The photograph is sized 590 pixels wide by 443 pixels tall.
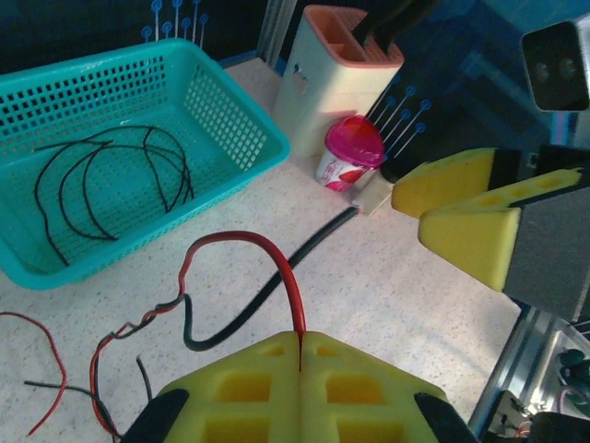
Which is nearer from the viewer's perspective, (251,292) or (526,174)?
(526,174)

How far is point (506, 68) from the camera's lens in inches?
20.35

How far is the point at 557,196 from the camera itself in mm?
126

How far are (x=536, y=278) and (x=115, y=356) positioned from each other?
16.29 inches

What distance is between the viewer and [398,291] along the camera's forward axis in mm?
567

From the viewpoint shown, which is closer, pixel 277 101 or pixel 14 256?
pixel 14 256

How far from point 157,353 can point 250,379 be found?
393mm

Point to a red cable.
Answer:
(277, 255)

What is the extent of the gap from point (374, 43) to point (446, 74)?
0.144 metres

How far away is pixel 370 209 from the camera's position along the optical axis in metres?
0.608

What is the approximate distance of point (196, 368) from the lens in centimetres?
41.9

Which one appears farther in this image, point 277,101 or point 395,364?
point 277,101

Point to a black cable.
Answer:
[265,293]

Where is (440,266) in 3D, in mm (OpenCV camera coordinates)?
(252, 78, 620)

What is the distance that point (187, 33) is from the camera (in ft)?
2.010

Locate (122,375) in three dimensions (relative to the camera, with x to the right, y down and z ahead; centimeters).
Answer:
(-19.0, 16.9, 39.1)

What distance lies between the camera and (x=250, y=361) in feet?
0.243

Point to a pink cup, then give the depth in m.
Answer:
(350, 152), 0.535 m

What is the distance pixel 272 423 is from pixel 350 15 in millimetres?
606

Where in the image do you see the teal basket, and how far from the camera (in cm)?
(235, 101), 52.6 cm

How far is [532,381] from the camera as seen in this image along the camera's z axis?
0.560 metres
